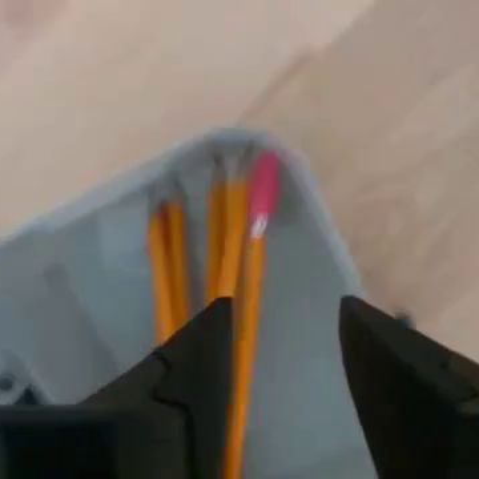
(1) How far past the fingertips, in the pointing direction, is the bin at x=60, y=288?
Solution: 89 millimeters.
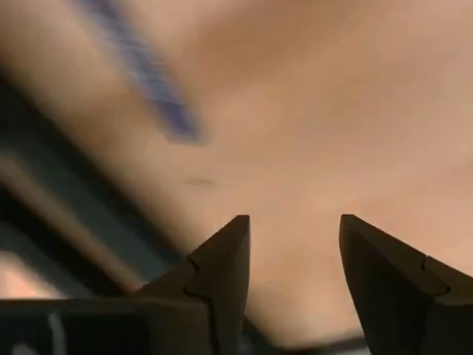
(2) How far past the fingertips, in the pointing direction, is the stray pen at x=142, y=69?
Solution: 29 millimeters.
